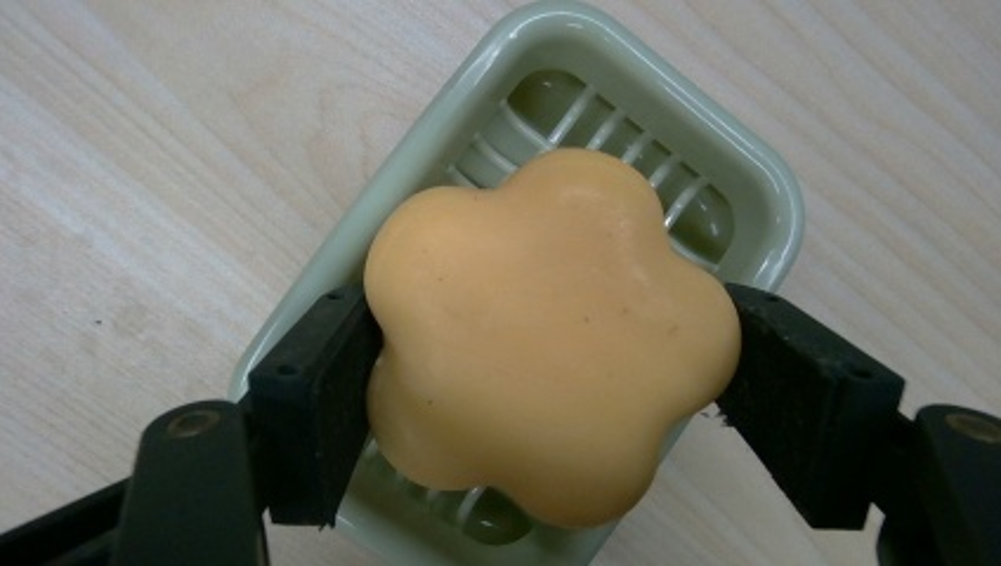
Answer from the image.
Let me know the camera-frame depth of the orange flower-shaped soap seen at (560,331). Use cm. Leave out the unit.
7.4
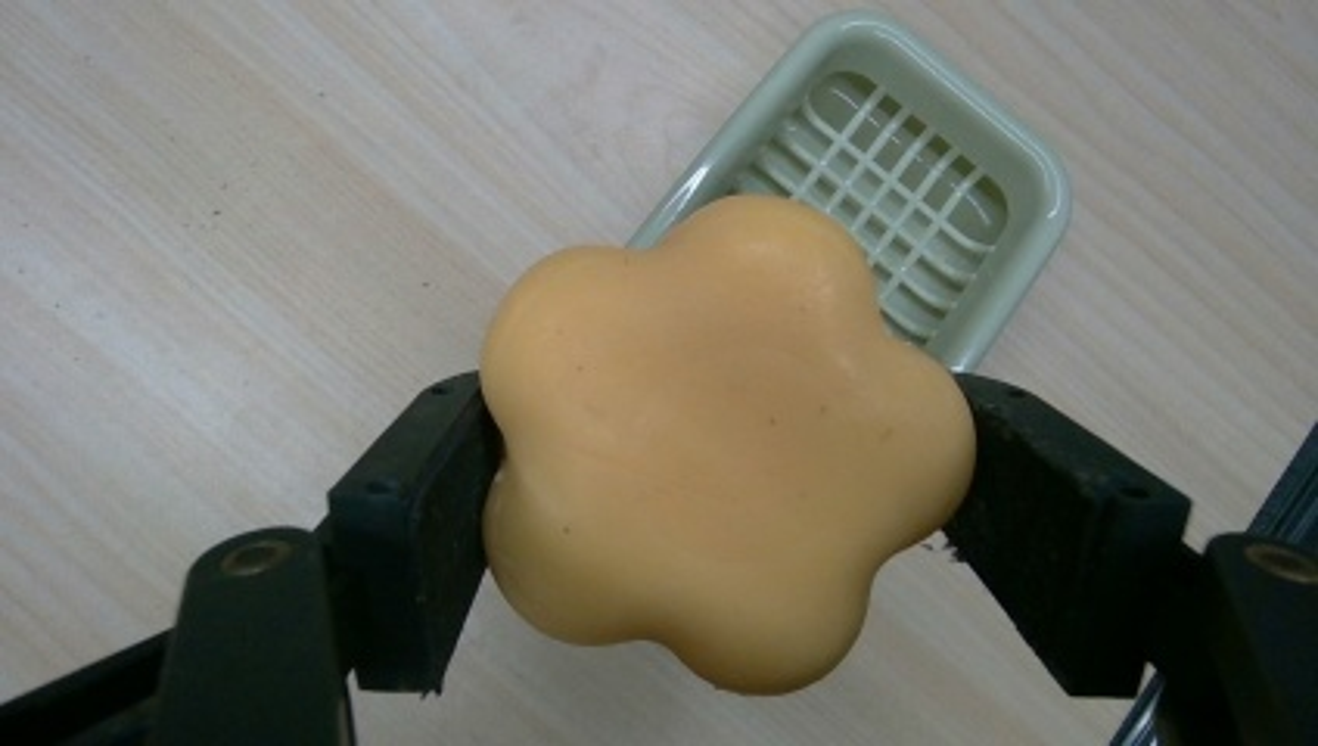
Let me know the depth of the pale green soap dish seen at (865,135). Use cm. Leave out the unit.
18.7
